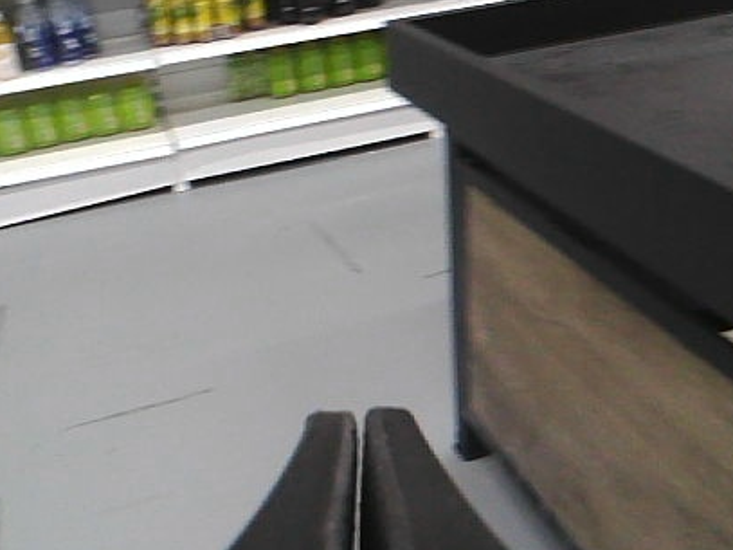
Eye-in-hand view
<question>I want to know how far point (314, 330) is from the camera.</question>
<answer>2.02 metres</answer>
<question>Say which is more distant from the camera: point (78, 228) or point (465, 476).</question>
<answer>point (78, 228)</answer>
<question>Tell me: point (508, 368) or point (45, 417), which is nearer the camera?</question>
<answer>point (508, 368)</answer>
